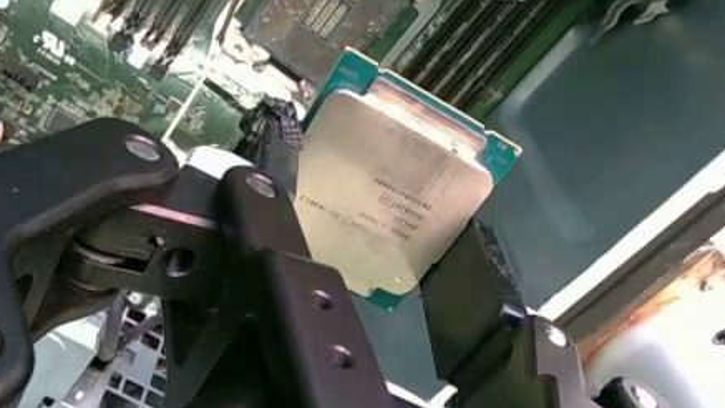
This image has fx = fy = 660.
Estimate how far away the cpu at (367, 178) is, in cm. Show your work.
Actual size ≈ 4.3 cm
Edges: (304, 140), (458, 232)
Apparent size = √((458 − 304)² + (232 − 140)²) = 179 px
Distance = focal length × actual size / apparent size = 660 × 4.3 / 179 = 15.9 cm
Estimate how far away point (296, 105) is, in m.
0.310
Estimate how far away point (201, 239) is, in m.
0.107
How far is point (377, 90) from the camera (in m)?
0.142
